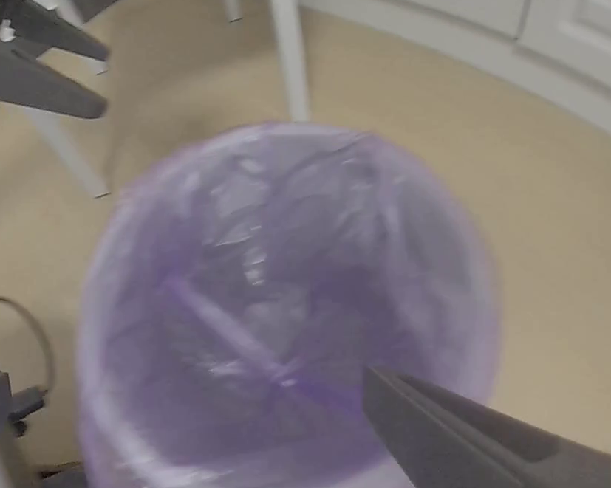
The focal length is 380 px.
### how far is pixel (516,111) from pixel (343,162) in real life
(in cm) Number only.
47

### how far is pixel (401,283) from pixel (473,310) in real life
(in cm) Number only.
5

### how far is pixel (520,214) from pixel (510,246) in real life
(in cm) Number only.
5

### Let me know the depth of pixel (473,310). (in cm) Number only.
19

### What is the distance between the camera and pixel (516,111)? (in cm) Number only.
57

### Need the closer of pixel (343,162) and pixel (510,246) to the camera.
pixel (343,162)

### What is the distance between the camera and pixel (35,299)? (in cm) Number only.
46

